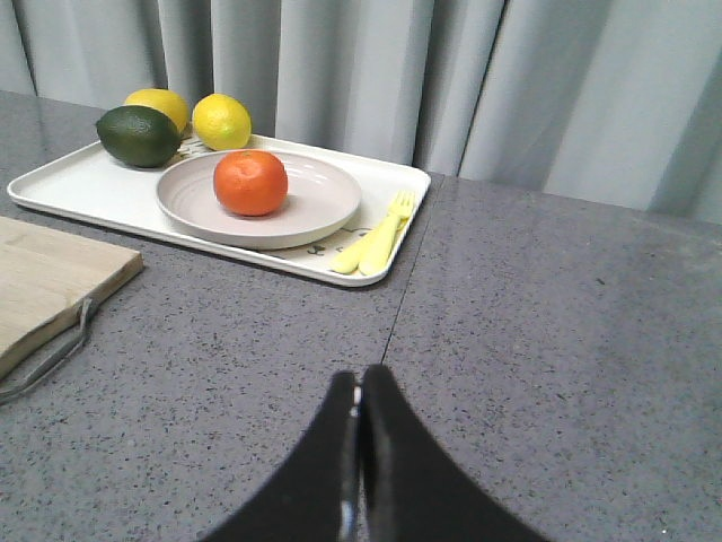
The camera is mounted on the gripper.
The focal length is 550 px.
**Question:** would the orange at pixel (249, 177) be more than 3.2 cm across
[1] Yes
[2] No
**Answer:** [1]

**Question:** Pick the nearer of the plate and the orange at pixel (249, 177).
[1] the orange
[2] the plate
**Answer:** [1]

**Question:** Report the depth value at the tray.
[1] 111.1 cm
[2] 58.2 cm
**Answer:** [2]

